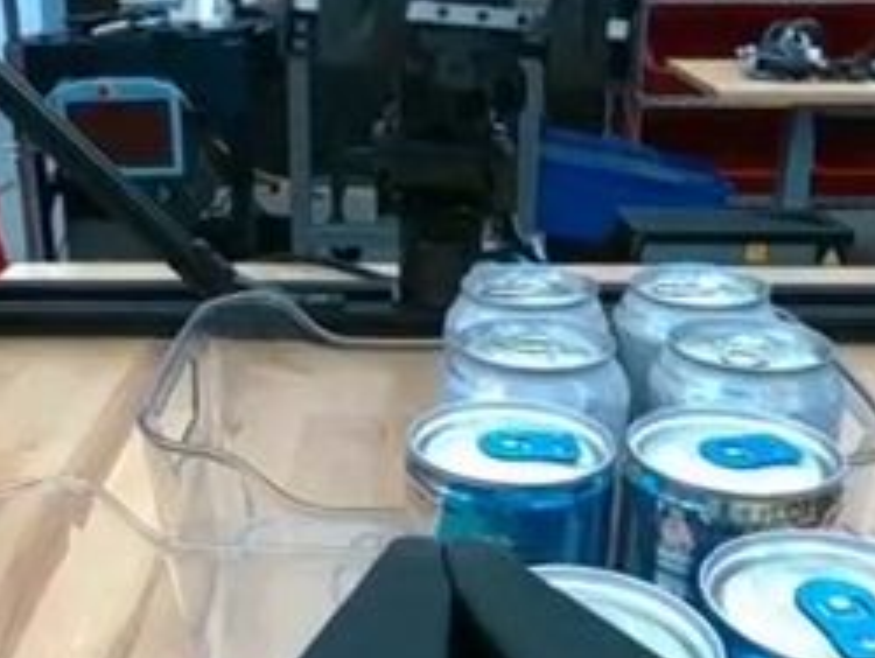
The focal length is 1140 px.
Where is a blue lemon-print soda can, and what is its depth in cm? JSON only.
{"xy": [512, 463], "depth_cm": 27.7}
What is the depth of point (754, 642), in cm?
18.7
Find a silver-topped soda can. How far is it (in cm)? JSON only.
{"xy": [754, 362], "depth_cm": 36.7}
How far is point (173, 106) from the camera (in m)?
2.930
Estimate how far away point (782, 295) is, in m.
0.803
